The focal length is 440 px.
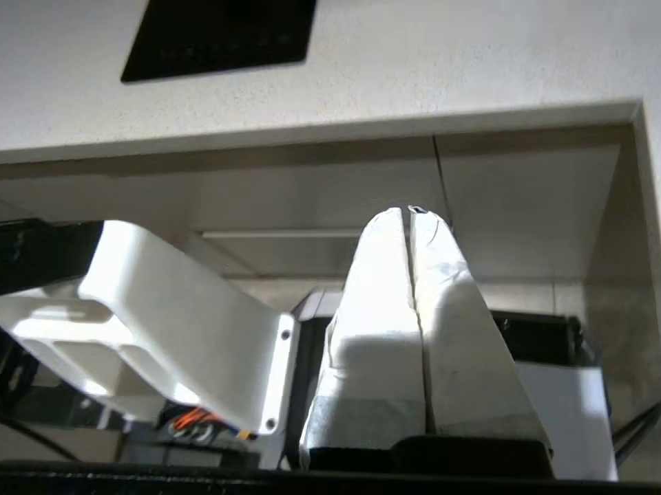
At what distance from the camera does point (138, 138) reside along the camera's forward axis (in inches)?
25.96

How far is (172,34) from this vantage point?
0.706 metres

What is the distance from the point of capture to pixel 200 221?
3.255ft

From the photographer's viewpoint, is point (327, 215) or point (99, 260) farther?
point (327, 215)

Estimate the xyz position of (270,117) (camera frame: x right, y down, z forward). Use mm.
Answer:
(-77, -170, 580)

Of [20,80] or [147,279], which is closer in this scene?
[147,279]

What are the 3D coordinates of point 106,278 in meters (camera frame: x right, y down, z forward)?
(-0.154, 0.022, 0.314)

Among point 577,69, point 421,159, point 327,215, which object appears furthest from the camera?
point 327,215

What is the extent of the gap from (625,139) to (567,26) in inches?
5.85

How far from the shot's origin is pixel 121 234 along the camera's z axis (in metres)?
0.328

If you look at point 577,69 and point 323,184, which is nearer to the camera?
point 577,69

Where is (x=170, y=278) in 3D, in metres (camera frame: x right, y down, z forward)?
(-0.128, 0.025, 0.362)

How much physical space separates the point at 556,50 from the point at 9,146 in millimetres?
846

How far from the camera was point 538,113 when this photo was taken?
1.543ft

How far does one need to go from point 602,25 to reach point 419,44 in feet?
0.666

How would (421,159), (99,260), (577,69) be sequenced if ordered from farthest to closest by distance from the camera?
(421,159)
(577,69)
(99,260)

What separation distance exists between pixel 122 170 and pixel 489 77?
621mm

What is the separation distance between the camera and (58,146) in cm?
72.6

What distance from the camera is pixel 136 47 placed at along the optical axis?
730 mm

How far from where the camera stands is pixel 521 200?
0.681m

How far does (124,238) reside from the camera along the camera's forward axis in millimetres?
328

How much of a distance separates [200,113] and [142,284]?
367mm

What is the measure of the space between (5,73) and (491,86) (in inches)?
34.36
